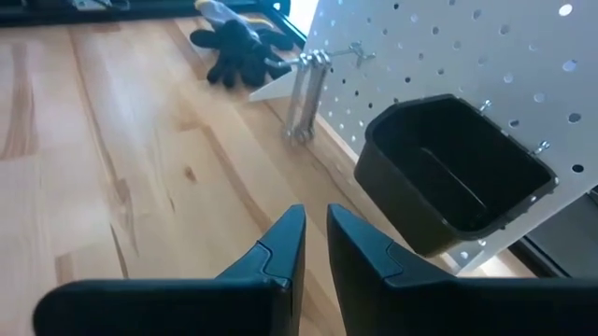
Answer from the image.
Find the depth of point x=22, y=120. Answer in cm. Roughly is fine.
34
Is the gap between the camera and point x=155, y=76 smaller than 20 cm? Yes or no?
No
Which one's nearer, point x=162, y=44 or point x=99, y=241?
point x=99, y=241
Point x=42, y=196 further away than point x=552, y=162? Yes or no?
Yes
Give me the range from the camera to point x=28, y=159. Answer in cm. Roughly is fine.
31
